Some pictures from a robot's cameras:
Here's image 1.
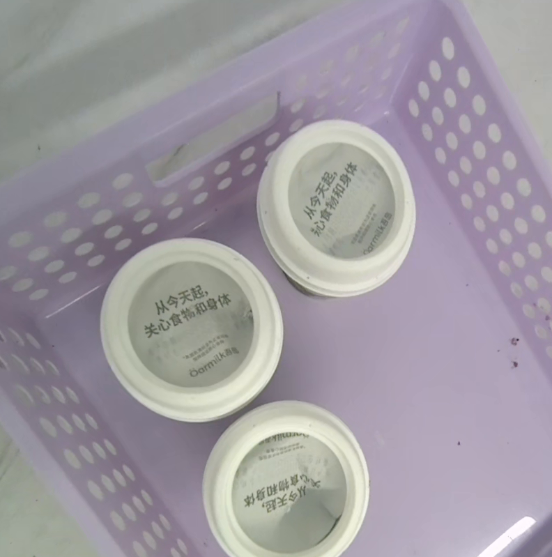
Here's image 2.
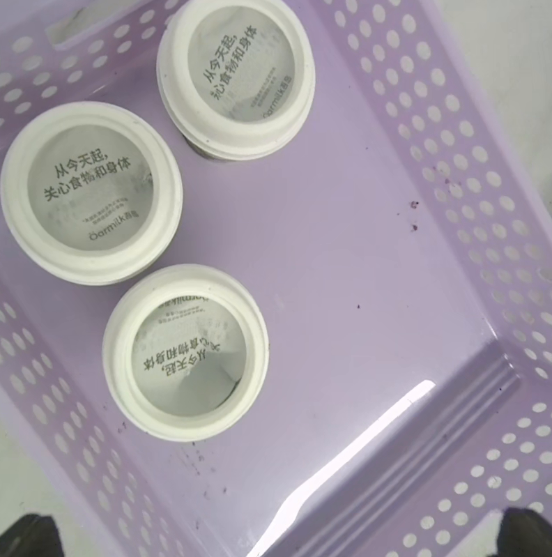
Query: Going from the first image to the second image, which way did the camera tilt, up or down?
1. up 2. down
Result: 2.
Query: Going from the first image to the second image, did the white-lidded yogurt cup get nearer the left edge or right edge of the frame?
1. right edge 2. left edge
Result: 2.
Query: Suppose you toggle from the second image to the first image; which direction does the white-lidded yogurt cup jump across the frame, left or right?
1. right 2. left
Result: 1.
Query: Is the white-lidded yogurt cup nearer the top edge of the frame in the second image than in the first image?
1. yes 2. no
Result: 1.
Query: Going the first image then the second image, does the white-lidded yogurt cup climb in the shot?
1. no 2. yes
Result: 2.
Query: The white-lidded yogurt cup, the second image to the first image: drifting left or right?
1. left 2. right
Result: 2.
